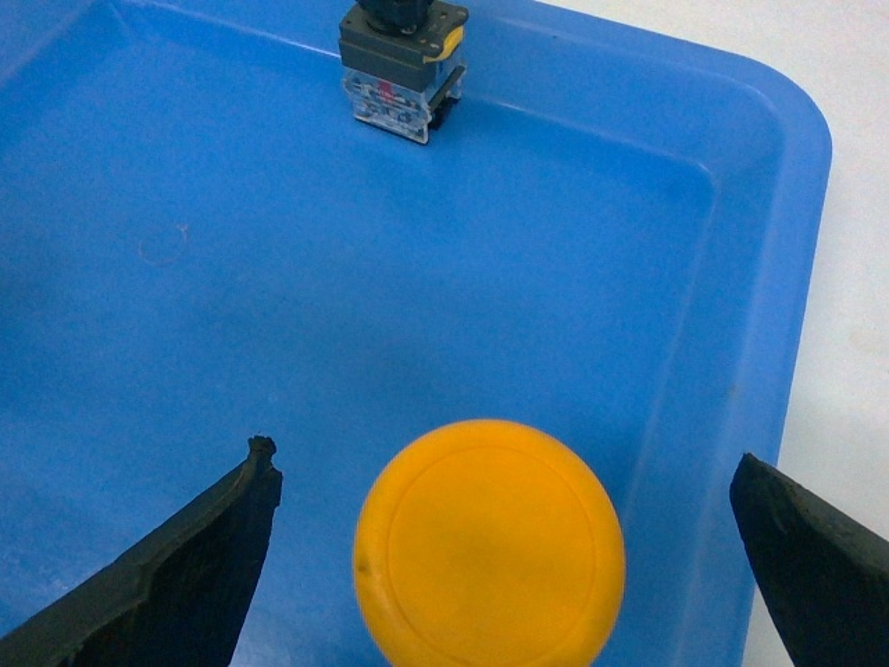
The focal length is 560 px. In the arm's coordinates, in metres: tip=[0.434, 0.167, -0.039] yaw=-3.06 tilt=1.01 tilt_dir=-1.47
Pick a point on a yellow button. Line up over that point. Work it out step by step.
Yellow button: at (489, 544)
Spot straight below the gripper: (501, 473)
Gap right in the image ≈ -0.003 m
Gap up in the image ≈ -0.016 m
Image right, in the arm's axes = (cos(yaw), sin(yaw)) = (cos(-3.06), sin(-3.06)) = (-0.997, -0.082)
Image up, in the arm's axes = (-sin(yaw), cos(yaw)) = (0.082, -0.997)
Move = gap right × image right + gap up × image up = -0.003 × (-0.997, -0.082) + (-0.016) × (0.082, -0.997) = (0.002, 0.016) m
New position = tip + move = (0.434, 0.167) + (0.002, 0.016) = (0.436, 0.183) m
Length of the move = √(0.002² + 0.016²) = 0.016 m
Lined up before the move (within 0.02 m)? 0.016 < 0.02, so yes
